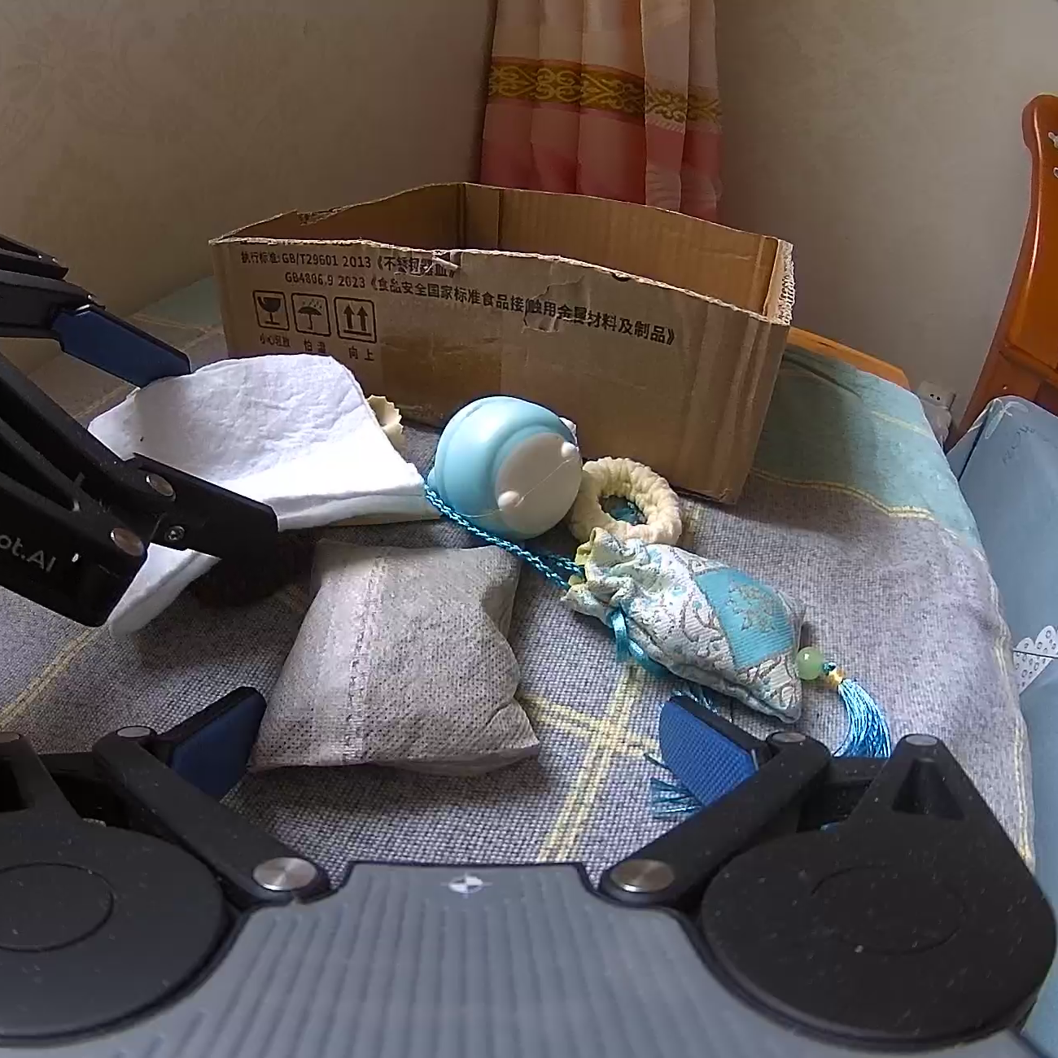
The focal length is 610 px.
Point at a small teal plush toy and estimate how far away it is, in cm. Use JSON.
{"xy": [506, 468], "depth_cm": 17.9}
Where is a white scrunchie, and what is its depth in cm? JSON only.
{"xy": [628, 479], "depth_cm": 22.0}
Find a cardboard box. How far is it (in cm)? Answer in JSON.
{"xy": [637, 321], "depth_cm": 19.0}
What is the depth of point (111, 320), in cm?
17.9
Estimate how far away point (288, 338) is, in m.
0.264
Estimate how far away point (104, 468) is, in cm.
10.5
